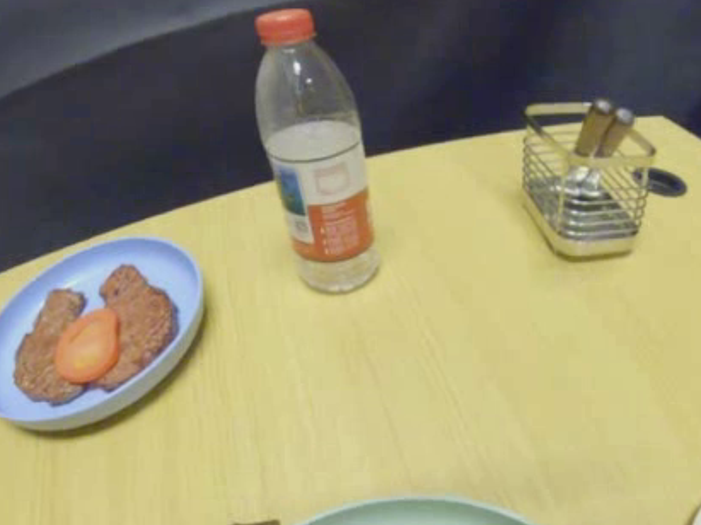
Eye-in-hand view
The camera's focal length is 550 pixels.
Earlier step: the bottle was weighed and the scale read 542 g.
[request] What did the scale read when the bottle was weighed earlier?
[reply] The scale read 542 g.
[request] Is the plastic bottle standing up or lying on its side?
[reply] The bottle is standing upright on the table.
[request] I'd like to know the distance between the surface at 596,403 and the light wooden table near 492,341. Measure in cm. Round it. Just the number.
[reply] 9
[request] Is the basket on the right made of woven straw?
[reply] No, it's metal wire
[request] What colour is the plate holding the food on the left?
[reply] Light blue
